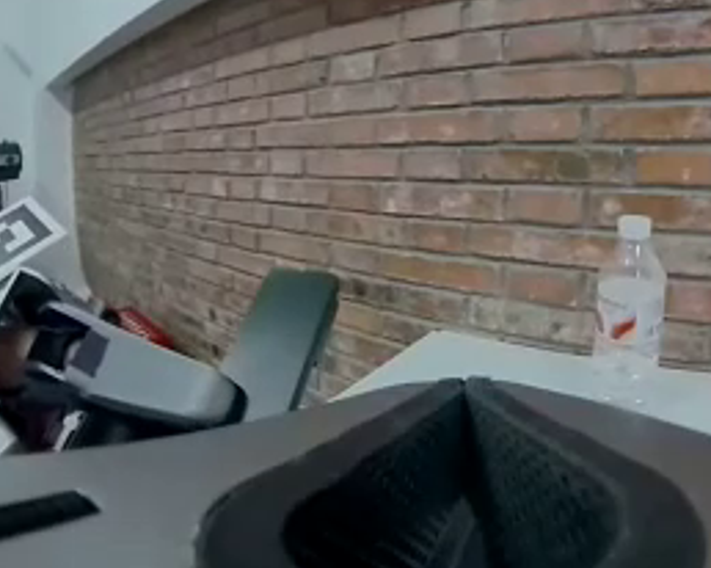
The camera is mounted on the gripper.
Operator: Let me know the depth of the surface at (x=133, y=379).
Robot: The estimated depth of the surface at (x=133, y=379) from the camera is 18.6 cm.
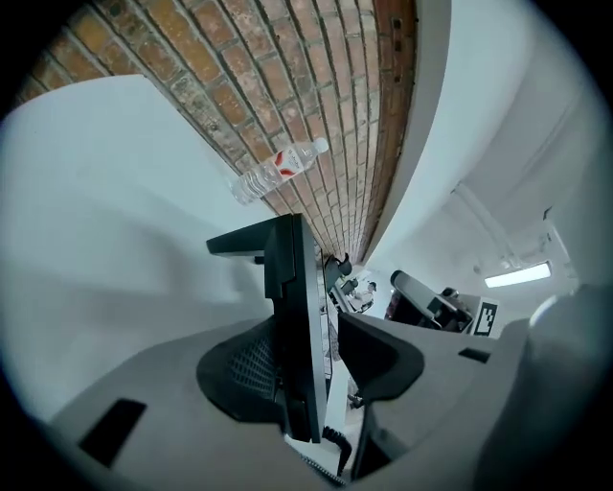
Operator: Let me know the depth of the handset near (x=296, y=317).
Robot: The estimated depth of the handset near (x=296, y=317) from the camera is 9.3 cm.
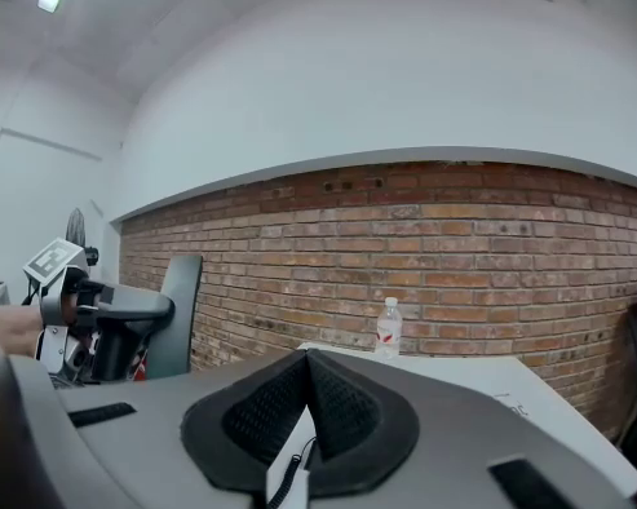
Operator: Let me know the depth of the surface at (x=273, y=88).
Robot: The estimated depth of the surface at (x=273, y=88) from the camera is 72.6 cm.
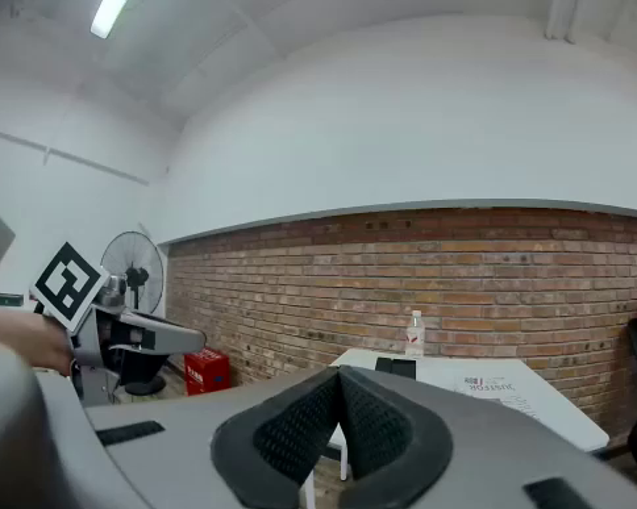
Operator: Let me know the depth of the surface at (x=453, y=321).
Robot: The estimated depth of the surface at (x=453, y=321) from the camera is 73.3 cm.
